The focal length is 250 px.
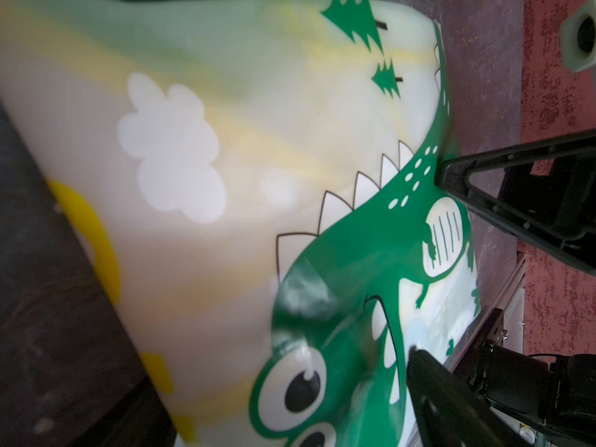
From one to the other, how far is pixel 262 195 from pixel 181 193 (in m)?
0.023

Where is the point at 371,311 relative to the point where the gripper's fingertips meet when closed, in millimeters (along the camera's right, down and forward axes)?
(34, -11, 22)

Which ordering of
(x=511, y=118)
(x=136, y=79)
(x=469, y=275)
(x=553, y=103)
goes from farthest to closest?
(x=553, y=103) → (x=511, y=118) → (x=469, y=275) → (x=136, y=79)

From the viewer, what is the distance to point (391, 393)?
13.3cm

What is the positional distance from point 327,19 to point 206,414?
132 mm

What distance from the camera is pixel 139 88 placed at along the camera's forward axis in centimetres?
6.2

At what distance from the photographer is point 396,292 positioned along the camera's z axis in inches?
5.07

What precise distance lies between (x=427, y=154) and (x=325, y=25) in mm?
89

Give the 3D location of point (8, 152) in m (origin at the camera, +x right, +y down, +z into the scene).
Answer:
(-0.077, -0.018, 0.066)

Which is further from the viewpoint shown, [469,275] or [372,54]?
[469,275]

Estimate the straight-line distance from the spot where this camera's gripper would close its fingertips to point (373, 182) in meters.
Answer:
0.075

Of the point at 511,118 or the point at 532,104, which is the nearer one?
the point at 511,118

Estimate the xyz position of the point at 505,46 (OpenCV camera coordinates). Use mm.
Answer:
(294, -236, 353)

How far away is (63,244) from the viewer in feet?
0.246

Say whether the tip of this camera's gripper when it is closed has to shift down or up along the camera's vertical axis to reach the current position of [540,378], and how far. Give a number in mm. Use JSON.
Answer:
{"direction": "down", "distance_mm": 109}

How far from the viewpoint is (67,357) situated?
7.7 centimetres

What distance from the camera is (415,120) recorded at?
0.435 ft

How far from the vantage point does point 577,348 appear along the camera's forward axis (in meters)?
0.496

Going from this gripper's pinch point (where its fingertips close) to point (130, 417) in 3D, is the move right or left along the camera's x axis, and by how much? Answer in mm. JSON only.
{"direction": "left", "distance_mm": 44}

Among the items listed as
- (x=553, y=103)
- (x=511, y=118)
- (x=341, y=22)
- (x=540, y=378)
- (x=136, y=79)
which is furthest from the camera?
(x=553, y=103)

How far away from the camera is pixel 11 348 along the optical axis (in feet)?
0.229

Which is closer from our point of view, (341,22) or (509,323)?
(341,22)

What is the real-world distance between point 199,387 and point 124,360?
0.105ft

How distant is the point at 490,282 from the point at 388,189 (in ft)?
1.219

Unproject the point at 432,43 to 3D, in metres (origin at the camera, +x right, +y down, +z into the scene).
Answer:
(0.080, -0.100, 0.148)

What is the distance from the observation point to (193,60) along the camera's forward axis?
68 millimetres

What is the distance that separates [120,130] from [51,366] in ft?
0.230
